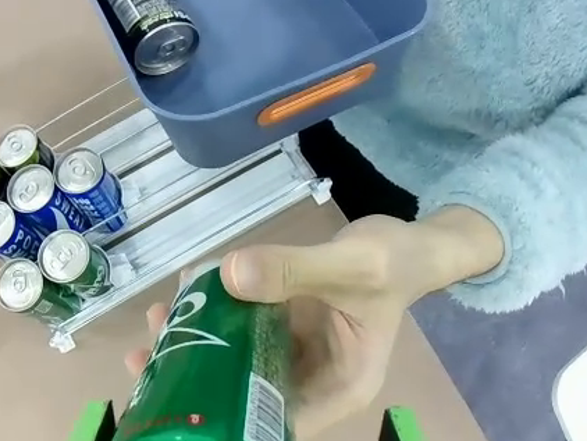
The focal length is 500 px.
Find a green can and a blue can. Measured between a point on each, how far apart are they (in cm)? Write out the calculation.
Green can: at (22, 291), depth ≈ 44.7 cm
Blue can: at (93, 188), depth ≈ 47.4 cm
Difference across the image ≈ 11.9 cm
Depth difference = 47.4 - 44.7 = 2.7 cm
Straight-line distance = √(difference across the image² + depth difference²) = √(11.9² + 2.7²) = 12.2 cm
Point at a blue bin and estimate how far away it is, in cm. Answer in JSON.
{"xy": [306, 17], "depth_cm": 37.3}
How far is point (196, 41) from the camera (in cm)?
33.5
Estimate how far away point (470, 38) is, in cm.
37.0
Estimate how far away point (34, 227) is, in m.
0.503
